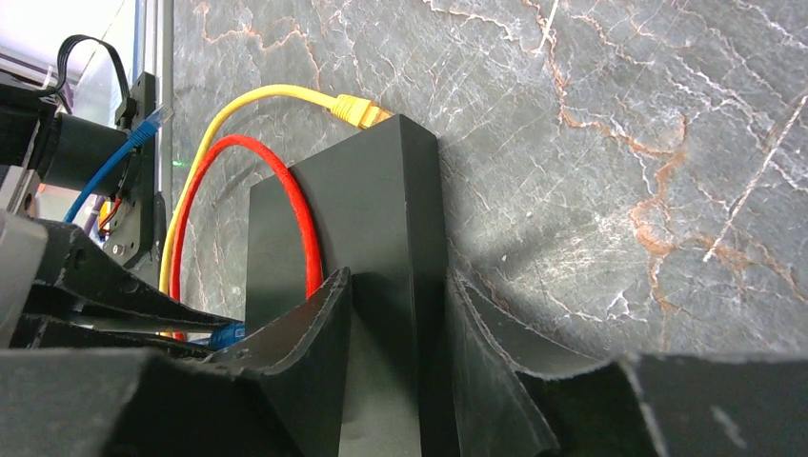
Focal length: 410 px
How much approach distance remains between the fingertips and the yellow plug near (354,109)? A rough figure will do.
8 cm

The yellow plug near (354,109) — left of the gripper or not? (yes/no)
Yes

